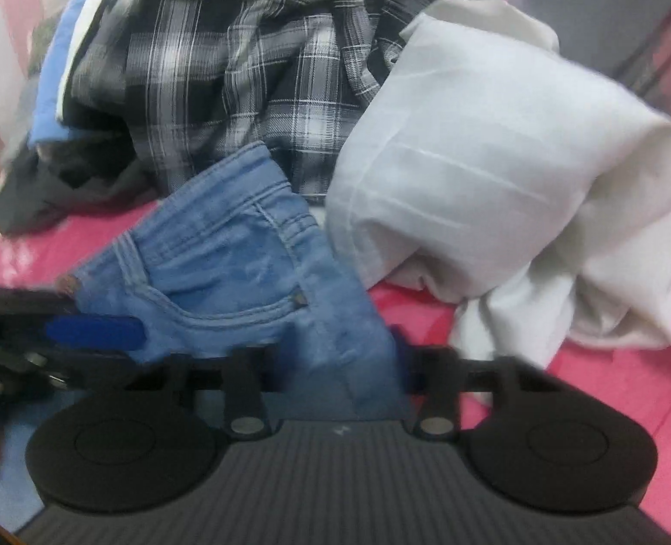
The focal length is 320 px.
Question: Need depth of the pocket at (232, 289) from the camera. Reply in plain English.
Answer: From where the picture was taken, the pocket at (232, 289) is about 0.167 m away.

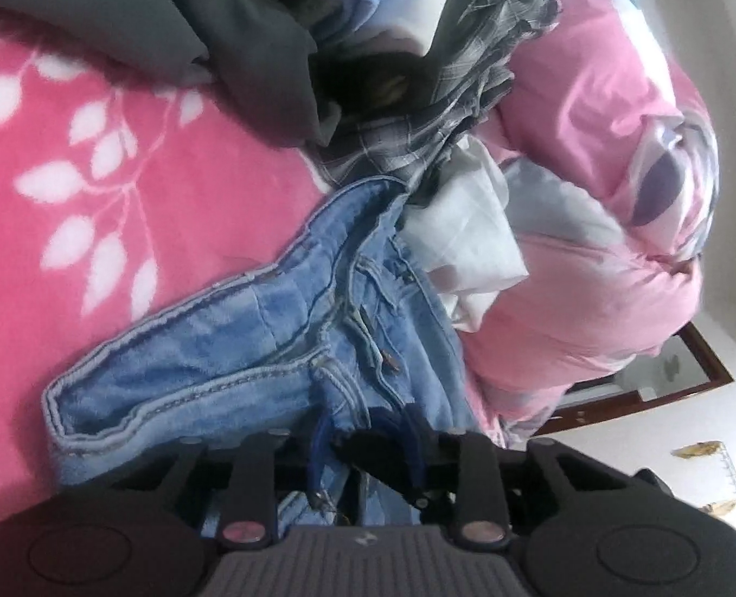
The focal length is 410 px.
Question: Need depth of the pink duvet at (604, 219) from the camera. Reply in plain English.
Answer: From where the picture was taken, the pink duvet at (604, 219) is about 0.460 m away.

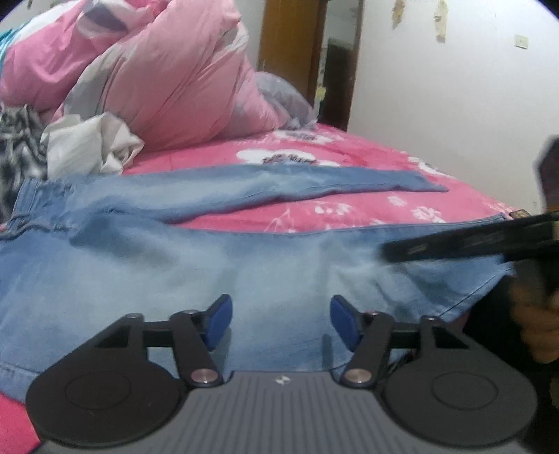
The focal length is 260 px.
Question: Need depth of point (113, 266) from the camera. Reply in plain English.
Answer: From where the picture was taken, point (113, 266) is about 0.197 m away.

